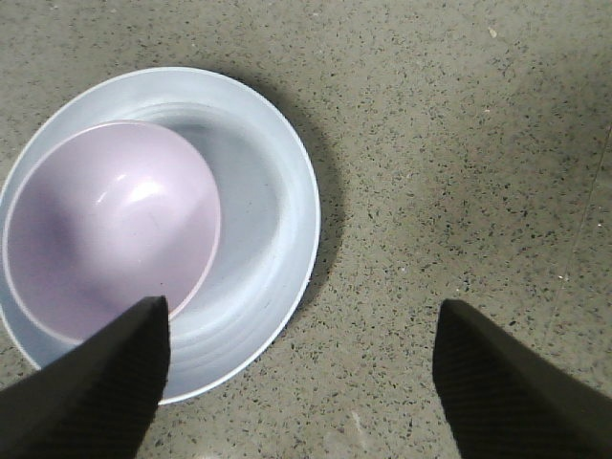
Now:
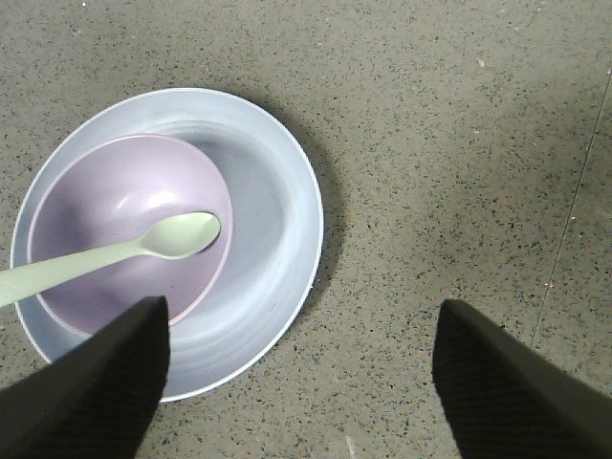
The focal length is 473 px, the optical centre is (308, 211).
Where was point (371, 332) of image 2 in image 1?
[373, 329]
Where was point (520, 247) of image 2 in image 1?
[533, 236]
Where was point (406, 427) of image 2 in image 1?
[410, 429]
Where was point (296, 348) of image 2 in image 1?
[294, 346]
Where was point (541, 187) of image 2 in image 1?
[557, 171]
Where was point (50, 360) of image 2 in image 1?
[35, 363]
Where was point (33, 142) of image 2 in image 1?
[12, 128]
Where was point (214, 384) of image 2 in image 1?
[210, 386]
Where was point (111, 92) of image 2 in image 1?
[92, 71]
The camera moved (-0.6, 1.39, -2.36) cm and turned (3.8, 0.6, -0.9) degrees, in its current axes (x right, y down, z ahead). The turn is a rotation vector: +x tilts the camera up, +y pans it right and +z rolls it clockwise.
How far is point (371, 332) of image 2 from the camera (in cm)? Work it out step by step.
Match in image 1: (373, 329)
Lens distortion: small
Without the rotation = (373, 329) rotated by (-3.8, -0.6, 0.9) degrees = (367, 364)
Disparity in y = 364 - 332 = 32 px
Pixels from centre = 364 - 211 = 153 px
Depth = (focal length * move down - pixels from centre * move ahead) / disparity = (473 * 1.39 - 153 * (-2.36)) / 32 = (657.47 - (-361.08)) / 32 = 1018.55 / 32 = 31.8 cm
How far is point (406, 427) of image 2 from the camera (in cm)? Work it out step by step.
Match in image 1: (410, 429)
Lens distortion: small
Without the rotation = (410, 429) rotated by (-3.8, -0.6, 0.9) degrees = (404, 469)
Disparity in y = 469 - 427 = 42 px
Pixels from centre = 469 - 211 = 258 px
Depth = (focal length * move down - pixels from centre * move ahead) / disparity = (473 * 1.39 - 258 * (-2.36)) / 42 = (657.47 - (-608.88)) / 42 = 1266.35 / 42 = 30.2 cm
